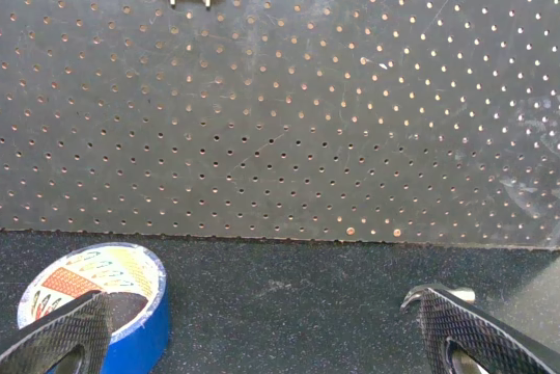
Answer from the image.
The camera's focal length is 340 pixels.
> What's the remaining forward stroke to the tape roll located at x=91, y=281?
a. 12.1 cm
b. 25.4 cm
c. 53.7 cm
a
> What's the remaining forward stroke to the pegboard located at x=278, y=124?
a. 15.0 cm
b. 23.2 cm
b
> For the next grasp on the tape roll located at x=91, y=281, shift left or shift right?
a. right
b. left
b
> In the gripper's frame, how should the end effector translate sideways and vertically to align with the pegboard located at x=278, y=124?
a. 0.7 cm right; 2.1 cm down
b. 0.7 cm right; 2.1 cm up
a
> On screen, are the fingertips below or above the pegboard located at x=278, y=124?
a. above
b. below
b
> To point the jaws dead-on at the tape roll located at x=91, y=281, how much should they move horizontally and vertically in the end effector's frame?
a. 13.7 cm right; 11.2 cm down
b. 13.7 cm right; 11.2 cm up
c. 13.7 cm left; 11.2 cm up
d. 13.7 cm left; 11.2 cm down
d
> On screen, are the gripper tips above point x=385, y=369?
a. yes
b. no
a
